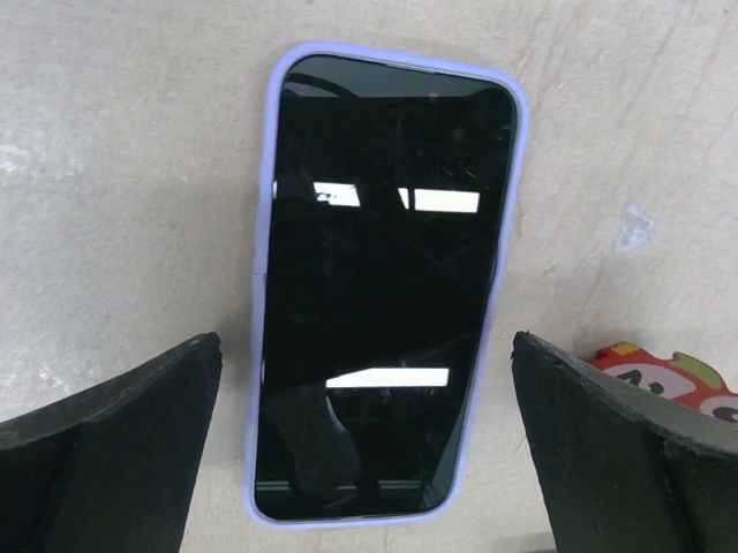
distance from camera to the point at [140, 312], in cm? Round it. Spell it out.
fifteen centimetres
Q: distance between the point at [181, 251] and the point at [467, 279], in cm? Round it. Spell it out.
nine centimetres
What's the depth to the point at [467, 279], in cm? Round it. Spell it out.
sixteen centimetres
please estimate depth for the point at [247, 385]
Give it in cm. Round it. Spell it out.
sixteen centimetres
